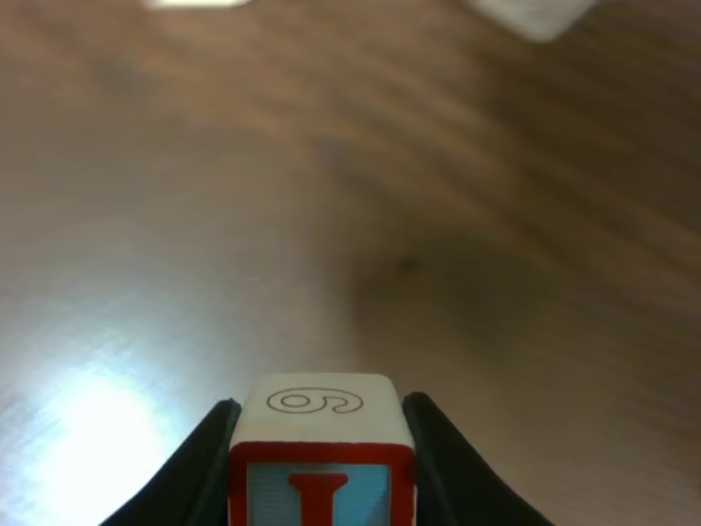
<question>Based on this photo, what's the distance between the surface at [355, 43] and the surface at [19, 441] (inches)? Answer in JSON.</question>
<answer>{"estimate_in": 7.1}</answer>
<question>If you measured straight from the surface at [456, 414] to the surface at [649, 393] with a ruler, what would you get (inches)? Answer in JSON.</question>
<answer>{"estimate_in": 2.8}</answer>
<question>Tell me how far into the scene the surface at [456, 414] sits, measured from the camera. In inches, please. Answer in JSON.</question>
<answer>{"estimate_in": 6.7}</answer>
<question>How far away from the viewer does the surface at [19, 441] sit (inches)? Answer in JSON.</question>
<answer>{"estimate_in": 6.0}</answer>
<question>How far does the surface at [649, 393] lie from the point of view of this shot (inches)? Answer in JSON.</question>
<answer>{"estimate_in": 7.0}</answer>
